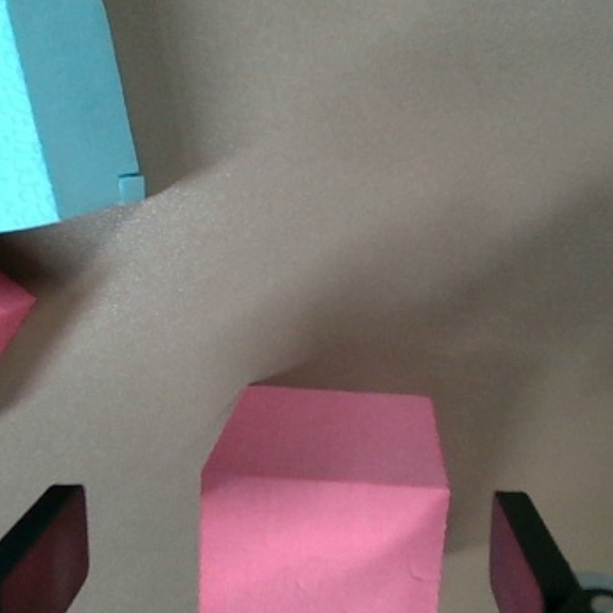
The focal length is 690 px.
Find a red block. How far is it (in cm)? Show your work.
Position in the image: (325, 535)
Endpoints: (201, 534), (443, 538)
Size in pixels = sqrt((443 - 201)**2 + (538 - 534)**2) = 242 px
Actual size ~ 5.9 cm
Distance = focal length * actual size / size in pixels = 690 * 5.9 / 242 = 16.8 cm
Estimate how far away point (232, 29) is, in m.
0.200
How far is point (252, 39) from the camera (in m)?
0.200
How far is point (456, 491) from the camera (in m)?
0.225
